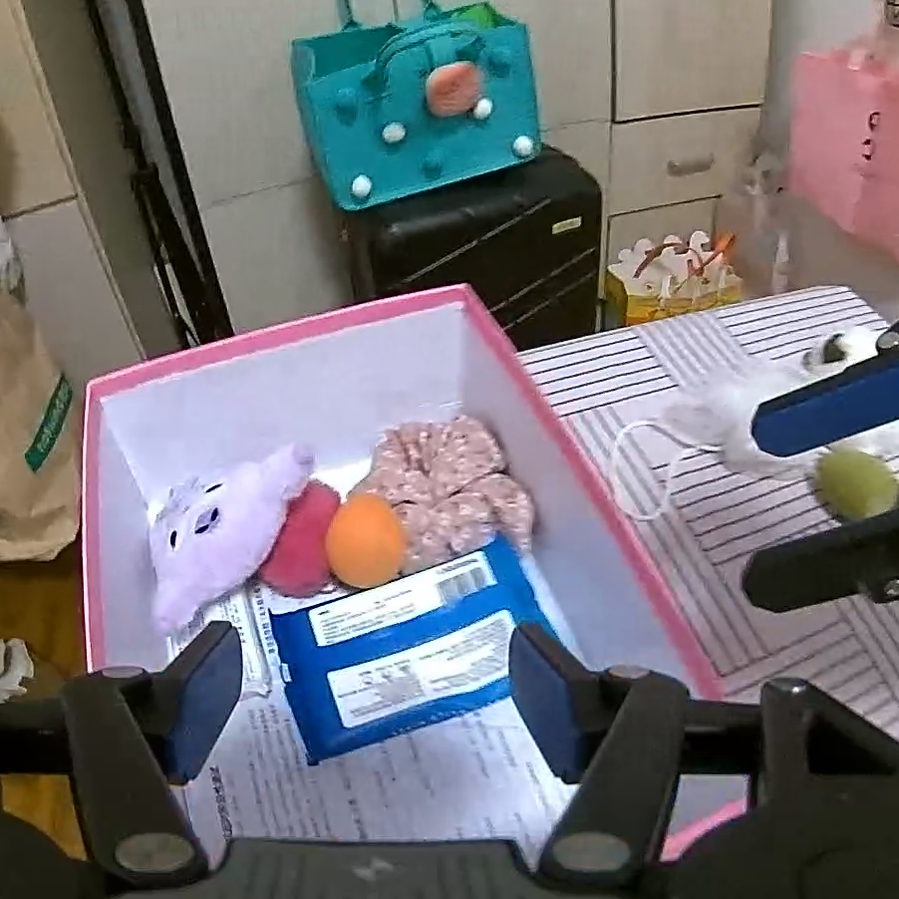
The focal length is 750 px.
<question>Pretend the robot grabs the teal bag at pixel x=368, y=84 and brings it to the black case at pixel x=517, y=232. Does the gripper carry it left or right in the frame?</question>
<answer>right</answer>
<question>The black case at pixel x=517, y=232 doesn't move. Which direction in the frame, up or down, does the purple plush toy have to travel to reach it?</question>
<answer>up</answer>
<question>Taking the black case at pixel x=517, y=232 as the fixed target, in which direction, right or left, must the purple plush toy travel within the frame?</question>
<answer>right</answer>
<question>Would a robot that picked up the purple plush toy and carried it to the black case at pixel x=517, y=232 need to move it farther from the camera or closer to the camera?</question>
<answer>farther</answer>
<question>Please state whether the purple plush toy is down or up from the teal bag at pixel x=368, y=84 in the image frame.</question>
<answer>down</answer>
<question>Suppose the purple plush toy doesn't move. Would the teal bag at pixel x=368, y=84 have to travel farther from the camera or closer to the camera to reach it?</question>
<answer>closer</answer>
